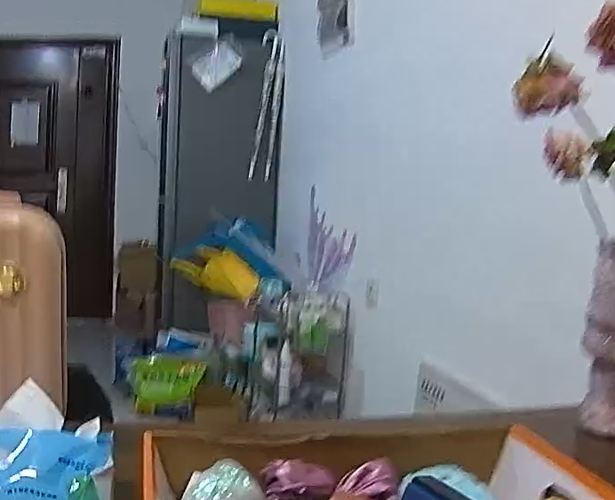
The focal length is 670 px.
### What is the direct line distance between the surface at (495, 315) and the surface at (179, 332)?
My estimate is 197 cm.

### What is the direct line distance between the surface at (460, 27) and the surface at (437, 189)?
My estimate is 44 cm.

### What is the direct line distance between the surface at (153, 403) and the surface at (316, 12)?
My estimate is 185 cm.

### Between the surface at (153, 403) and the surface at (495, 315), what's closest to the camera?
That would be the surface at (495, 315).

### Compute the depth of the surface at (437, 189) in camera coordinates.
Roughly 177 cm.

